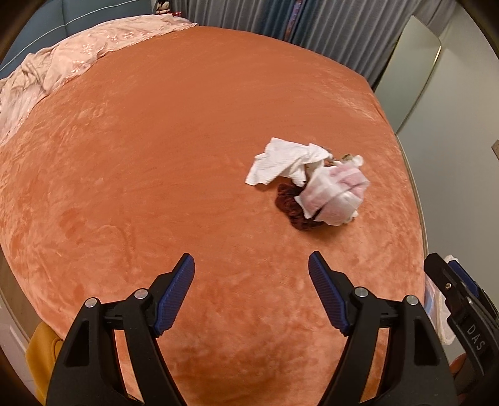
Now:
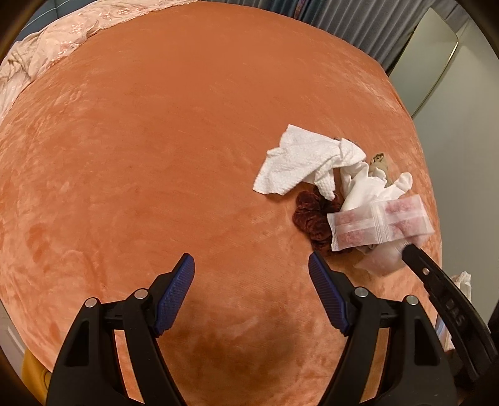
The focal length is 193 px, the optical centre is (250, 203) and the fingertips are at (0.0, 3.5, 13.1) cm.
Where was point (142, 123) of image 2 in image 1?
[157, 136]
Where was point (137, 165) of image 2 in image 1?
[158, 166]
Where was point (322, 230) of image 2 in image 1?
[296, 207]
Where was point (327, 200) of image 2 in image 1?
[299, 187]
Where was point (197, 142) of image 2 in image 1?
[203, 151]
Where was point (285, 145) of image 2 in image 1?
[268, 151]
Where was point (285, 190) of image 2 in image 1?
[268, 181]
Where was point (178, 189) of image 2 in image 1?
[191, 182]
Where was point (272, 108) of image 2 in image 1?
[260, 125]
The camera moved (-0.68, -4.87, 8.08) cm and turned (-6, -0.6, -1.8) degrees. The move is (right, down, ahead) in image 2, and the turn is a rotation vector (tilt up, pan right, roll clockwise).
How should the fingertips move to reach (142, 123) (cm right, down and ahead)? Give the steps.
Same point in image 1: (157, 136)
Lens distortion: too large to triangulate
Depth by eye ≈ 22.6 cm
Right of the camera ≈ -15.4 cm
Down from the camera ≈ -11.3 cm
Offset = (right, down, depth) - fingertips = (-15.4, -11.3, 22.6) - (0.0, 3.5, 13.1) = (-15.4, -14.8, 9.5) cm
Between the fingers? no
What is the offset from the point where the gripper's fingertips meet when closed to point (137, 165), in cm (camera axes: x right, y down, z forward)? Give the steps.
Same point in image 1: (158, 166)
Lens distortion: too large to triangulate
Depth by eye ≈ 20.0 cm
Right of the camera ≈ -13.6 cm
Down from the camera ≈ -4.5 cm
Offset = (right, down, depth) - fingertips = (-13.6, -4.5, 20.0) - (0.0, 3.5, 13.1) = (-13.6, -8.0, 6.9) cm
Between the fingers? no
